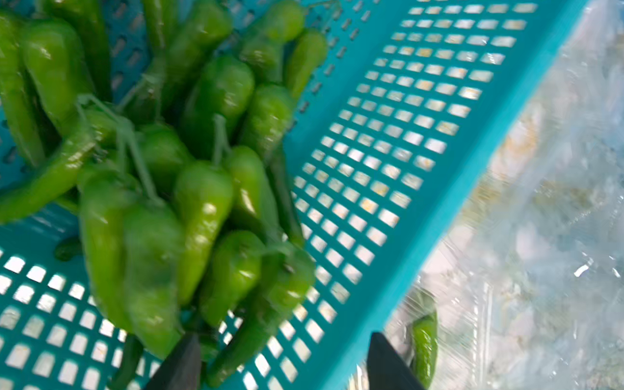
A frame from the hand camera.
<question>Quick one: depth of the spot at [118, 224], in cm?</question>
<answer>Close to 10.7 cm.</answer>
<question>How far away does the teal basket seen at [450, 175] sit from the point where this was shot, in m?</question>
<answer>Maybe 0.165 m.</answer>
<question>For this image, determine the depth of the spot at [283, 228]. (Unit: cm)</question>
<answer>17.5 cm, roughly.</answer>
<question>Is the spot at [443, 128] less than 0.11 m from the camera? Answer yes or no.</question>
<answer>no</answer>
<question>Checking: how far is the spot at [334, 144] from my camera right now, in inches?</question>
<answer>Maybe 8.6 in.</answer>
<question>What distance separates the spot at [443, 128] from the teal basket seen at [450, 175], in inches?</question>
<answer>Somewhere around 1.1 in.</answer>
